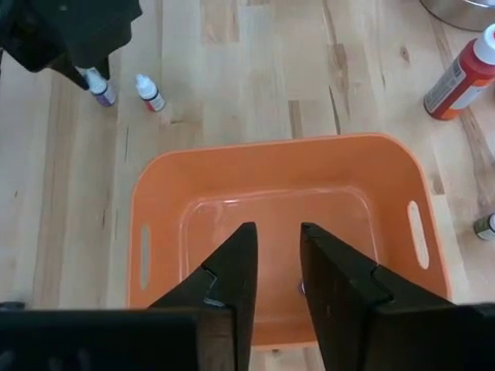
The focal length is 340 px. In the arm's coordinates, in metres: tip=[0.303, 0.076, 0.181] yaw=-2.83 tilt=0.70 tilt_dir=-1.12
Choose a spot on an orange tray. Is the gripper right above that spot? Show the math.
Orange tray: at (342, 183)
Spot straight below the gripper: (291, 278)
Offset right in the picture: about 0.048 m
Offset up in the picture: about 0.081 m
Picture right, in the arm's axes = (cos(yaw), sin(yaw)) = (cos(-2.83), sin(-2.83)) = (-0.952, -0.307)
Picture up, in the arm's axes = (-sin(yaw), cos(yaw)) = (0.307, -0.952)
Move = offset right * picture right + offset up * picture up = 0.048 * (-0.952, -0.307) + 0.081 * (0.307, -0.952) = (-0.021, -0.092) m
Target = tip + move = (0.303, 0.076) + (-0.021, -0.092) = (0.282, -0.016) m
Length of the move = sqrt((-0.021)^2 + (-0.092)^2) = 0.094 m
Lined up (within 0.02 m)? 0.094 >= 0.02, so no
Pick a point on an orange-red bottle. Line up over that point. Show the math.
Orange-red bottle: at (480, 63)
Spot straight below the gripper: (291, 278)
Offset right in the picture: about 0.149 m
Offset up in the picture: about 0.153 m
Picture right, in the arm's axes = (cos(yaw), sin(yaw)) = (cos(-2.83), sin(-2.83)) = (-0.952, -0.307)
Picture up, in the arm's axes = (-sin(yaw), cos(yaw)) = (0.307, -0.952)
Move = offset right * picture right + offset up * picture up = 0.149 * (-0.952, -0.307) + 0.153 * (0.307, -0.952) = (-0.095, -0.191) m
Target = tip + move = (0.303, 0.076) + (-0.095, -0.191) = (0.208, -0.115) m
Length of the move = sqrt((-0.095)^2 + (-0.191)^2) = 0.213 m
Already lined up (within 0.02 m)? 0.213 >= 0.02, so no
